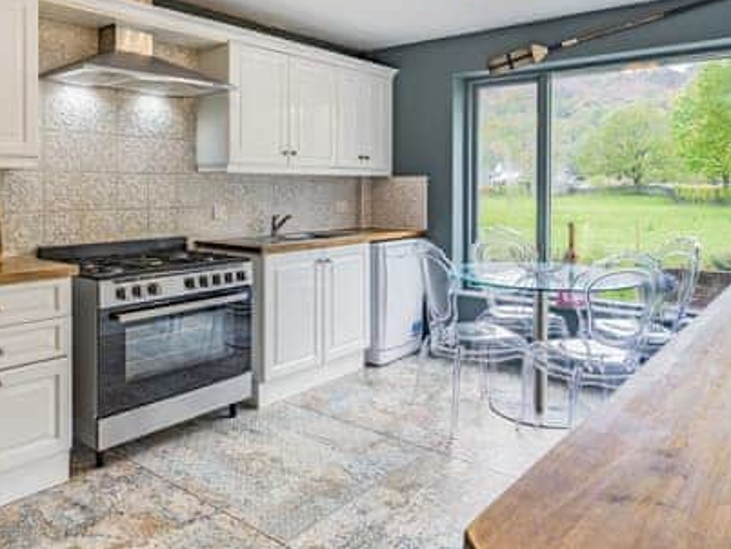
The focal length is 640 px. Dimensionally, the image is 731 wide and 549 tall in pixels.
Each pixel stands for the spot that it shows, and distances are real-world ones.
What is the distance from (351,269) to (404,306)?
66cm

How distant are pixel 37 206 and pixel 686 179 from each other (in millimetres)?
3806

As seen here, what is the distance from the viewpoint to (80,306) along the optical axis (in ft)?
9.44

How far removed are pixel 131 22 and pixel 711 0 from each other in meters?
3.21

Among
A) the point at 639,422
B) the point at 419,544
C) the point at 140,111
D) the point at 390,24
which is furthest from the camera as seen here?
the point at 390,24

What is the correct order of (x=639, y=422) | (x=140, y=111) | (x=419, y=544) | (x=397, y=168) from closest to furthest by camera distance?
(x=639, y=422) → (x=419, y=544) → (x=140, y=111) → (x=397, y=168)

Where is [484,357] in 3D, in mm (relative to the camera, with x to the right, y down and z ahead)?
(761, 522, 4254)

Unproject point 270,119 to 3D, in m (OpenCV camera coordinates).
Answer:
(-0.61, -0.99, 3.96)

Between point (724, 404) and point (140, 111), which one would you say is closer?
point (724, 404)

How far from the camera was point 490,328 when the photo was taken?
368 centimetres

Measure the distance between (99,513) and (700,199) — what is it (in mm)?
3734

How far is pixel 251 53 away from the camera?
380cm

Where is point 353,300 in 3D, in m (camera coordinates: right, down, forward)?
(-0.09, 0.17, 4.35)

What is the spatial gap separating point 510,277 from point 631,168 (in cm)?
150

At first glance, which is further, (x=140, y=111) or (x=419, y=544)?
(x=140, y=111)

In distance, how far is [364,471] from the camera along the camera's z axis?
298cm

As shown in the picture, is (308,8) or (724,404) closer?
(724,404)

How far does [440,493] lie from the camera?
2792 mm

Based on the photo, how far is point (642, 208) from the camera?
4.28m

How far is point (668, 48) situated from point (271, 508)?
3411mm

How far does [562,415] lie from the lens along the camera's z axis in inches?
146

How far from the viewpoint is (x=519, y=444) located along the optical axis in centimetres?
331

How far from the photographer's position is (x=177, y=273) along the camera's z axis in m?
3.12
